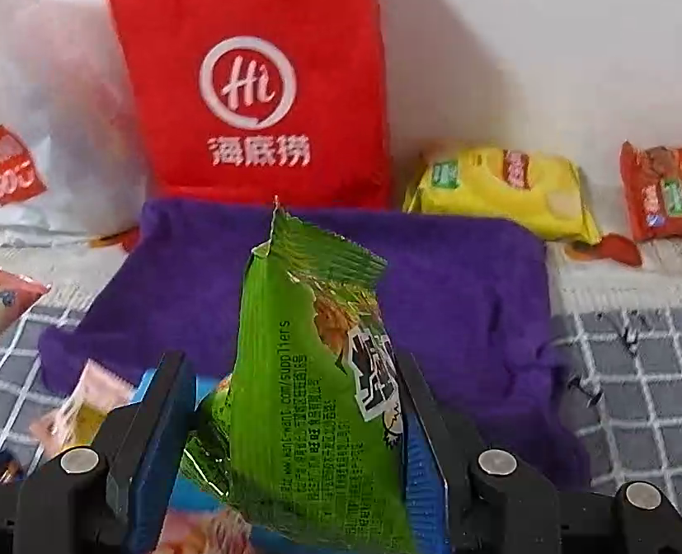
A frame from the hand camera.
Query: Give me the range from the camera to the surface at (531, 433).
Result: About 272 millimeters
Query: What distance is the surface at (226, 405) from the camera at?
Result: About 93 millimeters
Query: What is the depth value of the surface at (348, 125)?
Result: About 411 millimeters
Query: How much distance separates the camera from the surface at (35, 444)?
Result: About 303 millimeters
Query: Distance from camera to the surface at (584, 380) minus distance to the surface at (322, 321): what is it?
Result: About 229 millimeters
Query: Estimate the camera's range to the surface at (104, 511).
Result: About 68 millimeters
